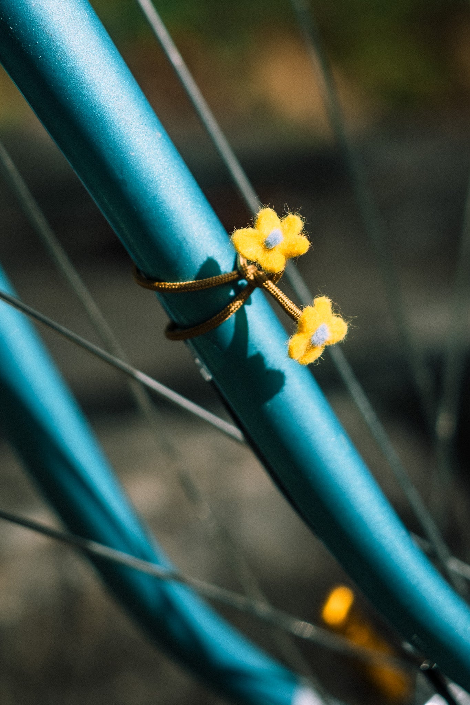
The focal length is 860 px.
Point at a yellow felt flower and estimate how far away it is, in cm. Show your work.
Position in the image: (271, 240)
Edge pixels: (233, 245), (304, 235)
Size in the image = √((304 − 233)² + (245 − 235)²) = 72 px
True size ≈ 1.7 cm
Depth = focal length × true size ÷ size in the image = 860 × 1.7 ÷ 72 = 20.3 cm
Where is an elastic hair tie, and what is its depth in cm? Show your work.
Position in the image: (263, 275)
Edge pixels: (134, 267), (345, 322)
Size in the image = √((345 − 134)² + (322 − 267)²) = 218 px
True size ≈ 5.2 cm
Depth = focal length × true size ÷ size in the image = 860 × 5.2 ÷ 218 = 20.5 cm
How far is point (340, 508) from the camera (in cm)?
23.6
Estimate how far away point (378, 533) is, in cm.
24.1
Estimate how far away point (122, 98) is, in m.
0.200
